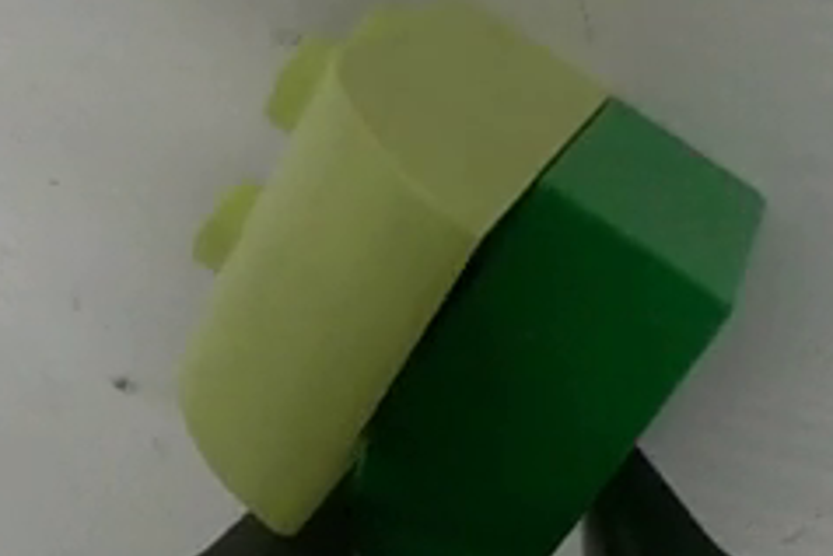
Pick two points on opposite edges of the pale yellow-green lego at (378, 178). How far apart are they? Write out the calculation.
True size: about 4.5 cm
Edge pixels: (196, 441), (492, 16)
Size in pixels = sqrt((492 - 196)^2 + (441 - 16)^2) = 518 px
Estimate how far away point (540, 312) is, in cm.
11.1
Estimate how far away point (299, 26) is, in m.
0.146
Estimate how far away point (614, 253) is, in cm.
10.9
